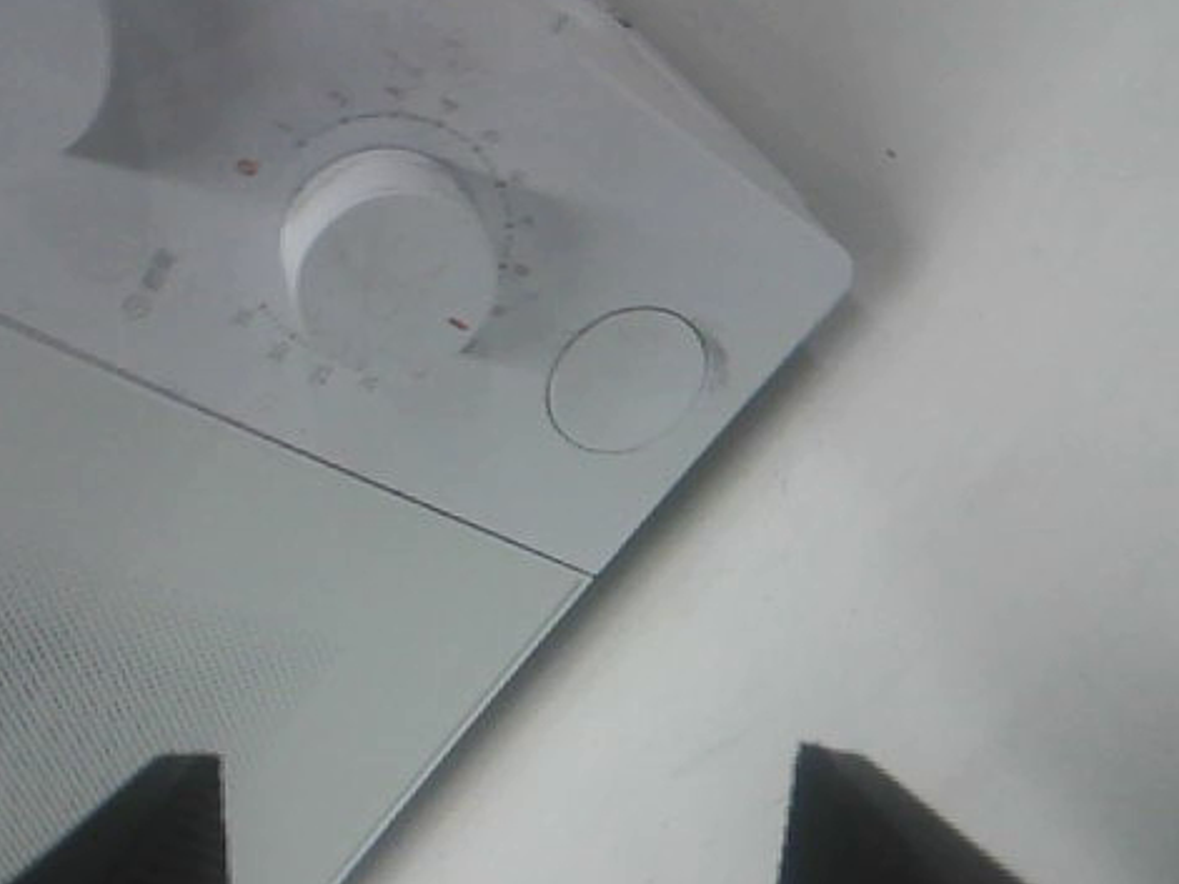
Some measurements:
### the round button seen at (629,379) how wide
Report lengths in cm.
3.5 cm

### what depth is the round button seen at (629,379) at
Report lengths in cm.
26.2 cm

